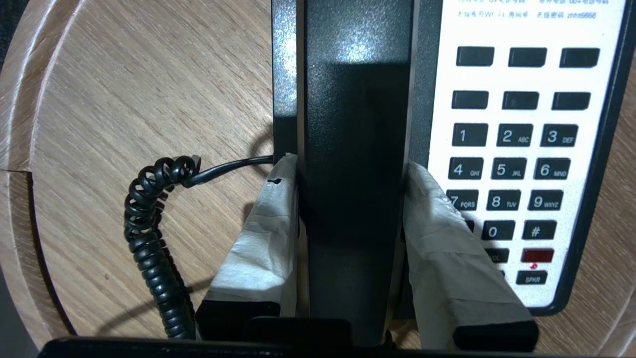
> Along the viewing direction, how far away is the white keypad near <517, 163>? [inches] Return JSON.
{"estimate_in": 6.7}
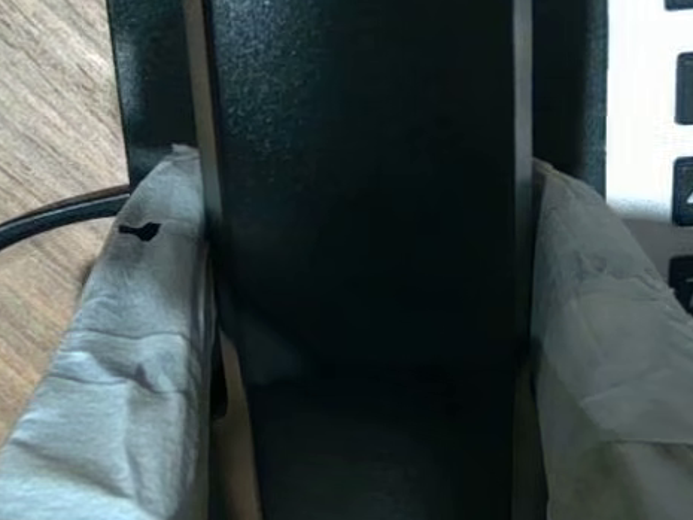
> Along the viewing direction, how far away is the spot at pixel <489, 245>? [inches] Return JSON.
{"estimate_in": 4.9}
